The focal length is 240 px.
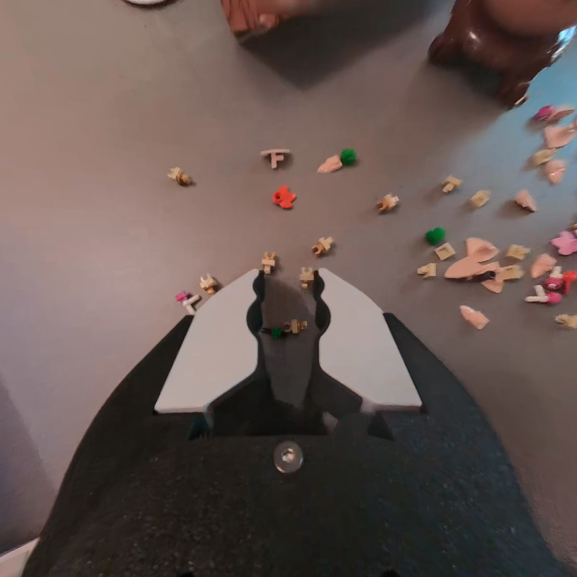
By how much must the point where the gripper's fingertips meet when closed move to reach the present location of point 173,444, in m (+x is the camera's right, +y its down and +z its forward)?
(-0.027, 0.045, -0.088)

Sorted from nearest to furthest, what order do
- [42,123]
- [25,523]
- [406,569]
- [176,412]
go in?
[406,569] < [176,412] < [25,523] < [42,123]

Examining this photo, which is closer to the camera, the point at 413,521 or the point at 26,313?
the point at 413,521

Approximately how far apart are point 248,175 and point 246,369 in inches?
5.54

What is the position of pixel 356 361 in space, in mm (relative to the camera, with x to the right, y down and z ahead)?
(21, 22, 75)

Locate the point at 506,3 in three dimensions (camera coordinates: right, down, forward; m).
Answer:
(0.121, -0.158, 0.135)

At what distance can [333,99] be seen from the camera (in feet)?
0.58

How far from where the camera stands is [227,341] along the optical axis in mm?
82

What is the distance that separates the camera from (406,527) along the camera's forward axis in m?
0.04

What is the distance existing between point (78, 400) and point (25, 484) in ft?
0.17

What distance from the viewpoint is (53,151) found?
0.562 feet

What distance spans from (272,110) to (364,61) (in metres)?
0.08

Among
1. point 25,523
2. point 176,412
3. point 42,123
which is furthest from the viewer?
point 42,123

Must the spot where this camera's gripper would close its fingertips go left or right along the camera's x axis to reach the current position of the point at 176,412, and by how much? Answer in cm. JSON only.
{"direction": "left", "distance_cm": 2.9}

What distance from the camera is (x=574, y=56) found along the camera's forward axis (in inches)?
7.09

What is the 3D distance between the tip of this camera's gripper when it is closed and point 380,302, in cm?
6.1

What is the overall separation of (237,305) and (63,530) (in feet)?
0.23

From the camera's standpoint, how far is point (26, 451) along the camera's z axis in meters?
0.14

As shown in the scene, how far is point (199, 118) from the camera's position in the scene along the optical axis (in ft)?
0.57

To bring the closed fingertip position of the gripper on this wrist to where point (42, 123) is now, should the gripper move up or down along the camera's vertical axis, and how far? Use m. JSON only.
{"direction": "up", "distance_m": 0.111}

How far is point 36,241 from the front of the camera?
160mm

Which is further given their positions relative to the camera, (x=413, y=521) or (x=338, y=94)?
(x=338, y=94)

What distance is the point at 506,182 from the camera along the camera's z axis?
164mm

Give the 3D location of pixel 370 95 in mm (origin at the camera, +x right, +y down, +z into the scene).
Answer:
(60, -141, 177)

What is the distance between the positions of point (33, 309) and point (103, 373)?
0.207ft

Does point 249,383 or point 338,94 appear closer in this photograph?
point 249,383

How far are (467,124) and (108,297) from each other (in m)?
0.27
